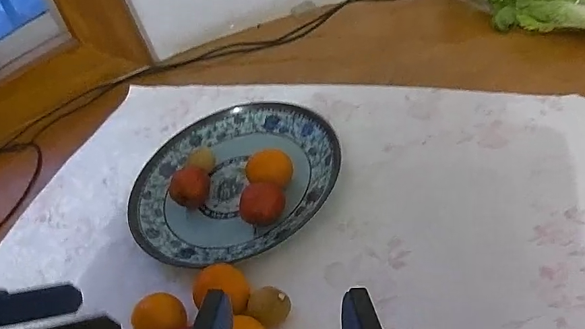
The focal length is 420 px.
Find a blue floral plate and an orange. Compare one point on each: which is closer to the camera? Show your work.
Blue floral plate: at (189, 238), depth: about 30.2 cm
Orange: at (222, 278), depth: about 23.9 cm
Depths: 23.9 < 30.2
Closer: orange
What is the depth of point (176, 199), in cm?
31.5
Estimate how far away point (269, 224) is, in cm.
28.5
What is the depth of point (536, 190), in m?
0.25
